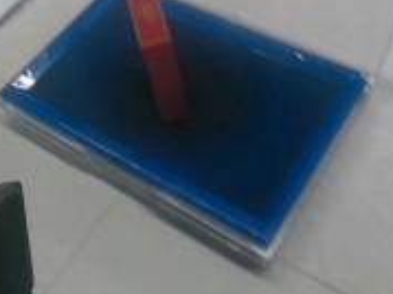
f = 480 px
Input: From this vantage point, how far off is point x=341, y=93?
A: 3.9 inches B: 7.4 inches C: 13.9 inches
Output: B
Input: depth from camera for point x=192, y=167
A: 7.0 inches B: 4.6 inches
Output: A
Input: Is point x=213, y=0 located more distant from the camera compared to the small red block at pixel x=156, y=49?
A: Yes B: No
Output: A
